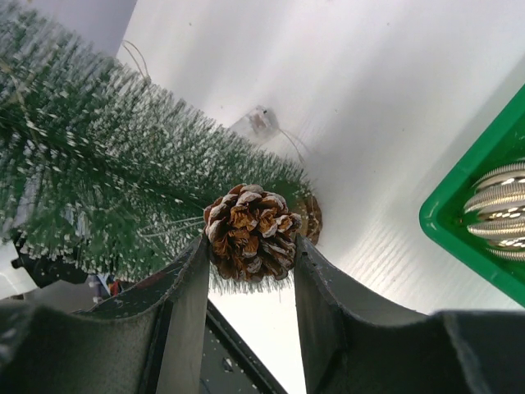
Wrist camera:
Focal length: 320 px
The pinecone near (250,229) measures 1.5 inches across.
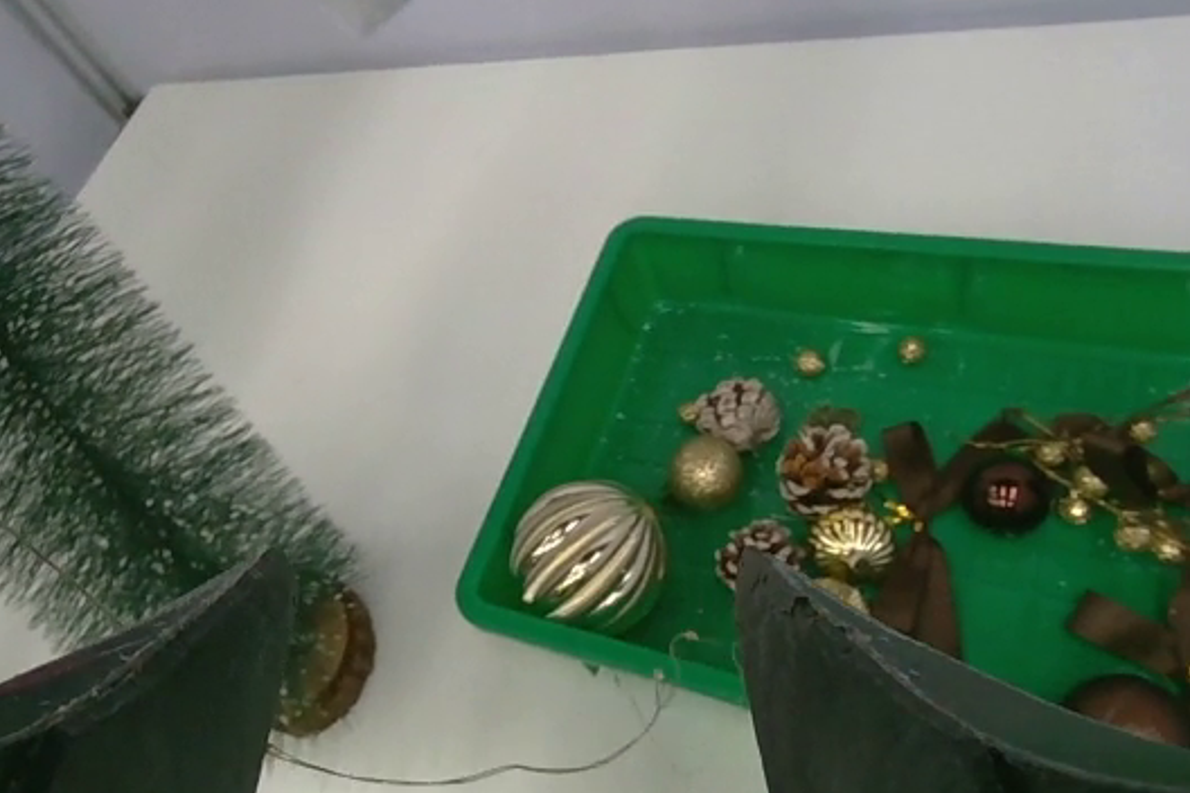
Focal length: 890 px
The pine cone near (823,467) measures 1.6 inches across.
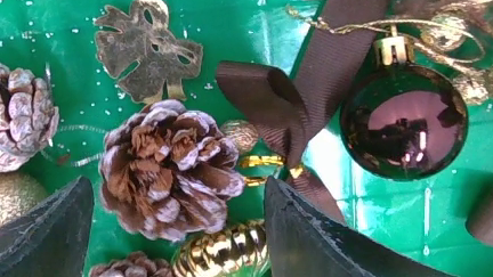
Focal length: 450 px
The dark red bauble measures 1.4 inches across.
